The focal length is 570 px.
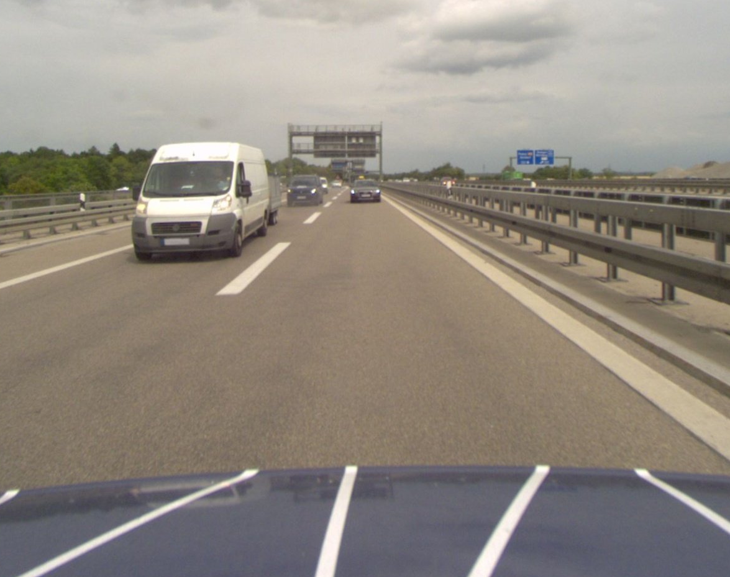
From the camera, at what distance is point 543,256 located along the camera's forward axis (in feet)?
33.3

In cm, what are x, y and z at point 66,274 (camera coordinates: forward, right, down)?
(1057, -559, -29)

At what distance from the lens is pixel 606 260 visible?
6525 mm

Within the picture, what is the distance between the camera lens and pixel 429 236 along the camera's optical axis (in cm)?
1555

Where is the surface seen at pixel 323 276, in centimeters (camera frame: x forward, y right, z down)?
(960, -70, -23)

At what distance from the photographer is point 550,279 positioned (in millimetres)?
8665

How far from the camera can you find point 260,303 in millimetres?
7739

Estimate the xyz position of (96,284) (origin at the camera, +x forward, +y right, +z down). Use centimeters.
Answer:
(948, -450, -10)

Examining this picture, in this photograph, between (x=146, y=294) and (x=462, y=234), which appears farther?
(x=462, y=234)

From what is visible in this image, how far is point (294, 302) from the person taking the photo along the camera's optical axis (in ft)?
25.5

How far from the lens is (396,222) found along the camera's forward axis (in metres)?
20.7

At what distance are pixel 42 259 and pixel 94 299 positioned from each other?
5.66 metres

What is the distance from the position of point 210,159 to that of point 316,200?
20395mm

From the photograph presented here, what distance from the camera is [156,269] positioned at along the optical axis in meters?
10.7

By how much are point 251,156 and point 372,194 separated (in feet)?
76.1

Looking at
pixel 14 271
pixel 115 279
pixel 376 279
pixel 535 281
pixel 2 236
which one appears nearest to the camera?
pixel 535 281

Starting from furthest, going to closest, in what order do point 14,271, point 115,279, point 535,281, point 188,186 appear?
point 188,186, point 14,271, point 115,279, point 535,281

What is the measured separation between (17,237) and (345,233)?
9397 millimetres

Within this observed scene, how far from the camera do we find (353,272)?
990cm

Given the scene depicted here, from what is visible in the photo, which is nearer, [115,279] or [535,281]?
[535,281]

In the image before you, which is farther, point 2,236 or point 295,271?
point 2,236

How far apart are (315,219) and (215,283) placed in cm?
1320

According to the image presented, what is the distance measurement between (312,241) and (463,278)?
20.3 feet
